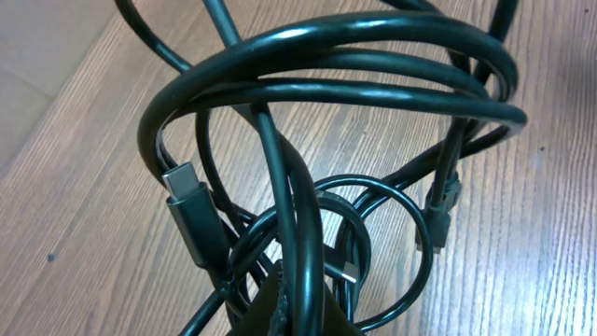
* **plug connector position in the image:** x=191, y=214
